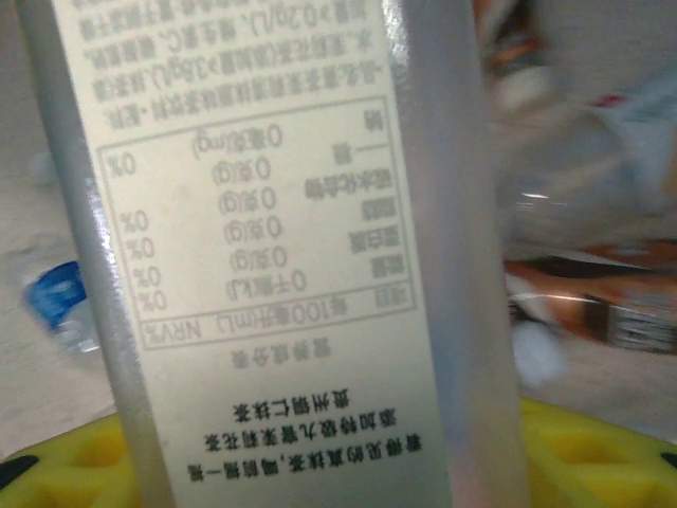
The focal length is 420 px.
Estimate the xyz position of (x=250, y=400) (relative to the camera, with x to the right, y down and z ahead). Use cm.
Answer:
(-1.0, 1.6, 4.7)

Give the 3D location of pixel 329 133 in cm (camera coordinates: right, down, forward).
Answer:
(-0.1, -1.4, 4.5)

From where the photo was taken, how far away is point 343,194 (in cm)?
4.6

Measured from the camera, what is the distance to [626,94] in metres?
0.204

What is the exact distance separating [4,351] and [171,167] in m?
0.462

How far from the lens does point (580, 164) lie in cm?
21.2

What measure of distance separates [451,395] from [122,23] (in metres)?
0.055

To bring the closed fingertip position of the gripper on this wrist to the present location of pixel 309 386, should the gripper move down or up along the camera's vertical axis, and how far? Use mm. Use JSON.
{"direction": "up", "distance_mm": 20}

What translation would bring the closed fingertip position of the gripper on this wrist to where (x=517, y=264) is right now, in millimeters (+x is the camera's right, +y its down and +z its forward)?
(99, -31, 139)

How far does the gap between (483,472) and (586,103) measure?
288mm

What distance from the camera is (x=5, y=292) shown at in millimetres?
399

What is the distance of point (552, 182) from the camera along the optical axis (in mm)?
218

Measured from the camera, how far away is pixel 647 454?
0.204 ft

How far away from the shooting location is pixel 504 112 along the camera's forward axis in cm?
27.4

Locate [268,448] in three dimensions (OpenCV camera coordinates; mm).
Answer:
(-8, 22, 47)

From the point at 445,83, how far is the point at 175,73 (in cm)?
3.0

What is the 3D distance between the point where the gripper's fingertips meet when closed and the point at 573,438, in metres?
0.045

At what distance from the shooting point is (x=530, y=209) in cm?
22.4

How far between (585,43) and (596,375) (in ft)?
0.703

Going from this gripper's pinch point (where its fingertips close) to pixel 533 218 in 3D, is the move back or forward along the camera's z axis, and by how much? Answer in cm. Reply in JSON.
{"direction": "forward", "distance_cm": 13.2}

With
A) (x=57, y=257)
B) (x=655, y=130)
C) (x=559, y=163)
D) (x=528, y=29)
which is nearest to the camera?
(x=655, y=130)

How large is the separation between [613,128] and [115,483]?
23.7 centimetres

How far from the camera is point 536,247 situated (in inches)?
9.08

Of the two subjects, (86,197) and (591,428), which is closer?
(86,197)

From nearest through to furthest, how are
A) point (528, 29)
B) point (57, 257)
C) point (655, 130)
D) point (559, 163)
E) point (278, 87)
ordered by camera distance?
1. point (278, 87)
2. point (655, 130)
3. point (559, 163)
4. point (528, 29)
5. point (57, 257)

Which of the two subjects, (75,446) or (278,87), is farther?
(75,446)

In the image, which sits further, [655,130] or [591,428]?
[655,130]
